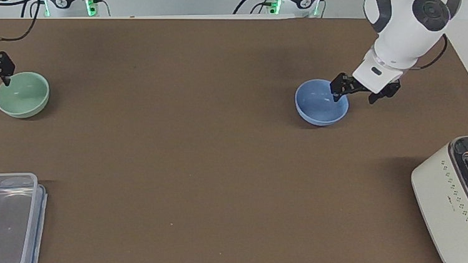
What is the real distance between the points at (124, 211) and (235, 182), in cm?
27.1
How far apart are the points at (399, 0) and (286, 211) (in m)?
0.507
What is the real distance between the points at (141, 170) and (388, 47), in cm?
60.7
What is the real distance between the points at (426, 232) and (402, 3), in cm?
52.0
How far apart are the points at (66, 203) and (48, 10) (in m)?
0.747
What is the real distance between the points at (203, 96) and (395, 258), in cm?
58.8
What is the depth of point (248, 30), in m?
1.226
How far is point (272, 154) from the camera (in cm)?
97.2
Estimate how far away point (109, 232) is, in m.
0.856
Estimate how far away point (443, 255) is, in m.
0.812
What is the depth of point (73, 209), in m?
0.882
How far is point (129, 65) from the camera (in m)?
1.135
